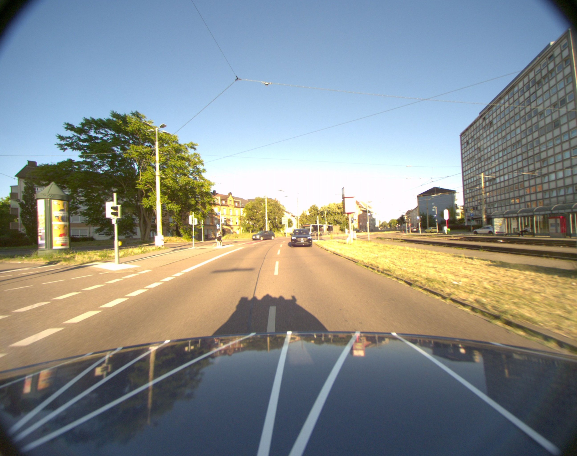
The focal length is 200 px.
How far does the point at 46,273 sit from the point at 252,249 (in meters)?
11.4

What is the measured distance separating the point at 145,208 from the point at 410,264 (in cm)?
3473

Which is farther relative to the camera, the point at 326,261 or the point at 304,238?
the point at 304,238

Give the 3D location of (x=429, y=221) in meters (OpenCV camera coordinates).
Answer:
(47.37, -2.93, 68.86)

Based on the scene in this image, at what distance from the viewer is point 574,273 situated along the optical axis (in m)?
6.21

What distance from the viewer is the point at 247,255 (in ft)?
44.4

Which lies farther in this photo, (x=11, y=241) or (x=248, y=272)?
(x=11, y=241)

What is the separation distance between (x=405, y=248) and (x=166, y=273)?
16402mm

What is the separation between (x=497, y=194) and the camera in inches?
1984

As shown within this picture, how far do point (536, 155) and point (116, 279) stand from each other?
64164 mm

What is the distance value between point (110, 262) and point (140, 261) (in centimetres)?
183

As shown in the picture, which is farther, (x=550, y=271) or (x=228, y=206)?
(x=228, y=206)

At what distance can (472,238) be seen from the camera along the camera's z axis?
2404 cm

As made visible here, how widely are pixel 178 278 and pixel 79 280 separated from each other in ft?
12.4

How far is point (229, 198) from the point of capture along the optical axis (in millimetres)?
69485

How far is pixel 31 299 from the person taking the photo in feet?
17.8

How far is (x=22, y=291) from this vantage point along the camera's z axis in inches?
247

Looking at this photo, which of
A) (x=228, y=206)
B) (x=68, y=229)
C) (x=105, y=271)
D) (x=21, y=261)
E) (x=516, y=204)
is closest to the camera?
(x=105, y=271)

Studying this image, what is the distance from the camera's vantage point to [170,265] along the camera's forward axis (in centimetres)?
973

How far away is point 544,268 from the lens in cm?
769

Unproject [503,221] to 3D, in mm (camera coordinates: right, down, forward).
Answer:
(25562, -1054, 24230)

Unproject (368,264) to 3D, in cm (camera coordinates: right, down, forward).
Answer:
(335, 146, 858)

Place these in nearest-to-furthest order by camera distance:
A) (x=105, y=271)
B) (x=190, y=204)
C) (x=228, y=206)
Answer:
(x=105, y=271) → (x=190, y=204) → (x=228, y=206)
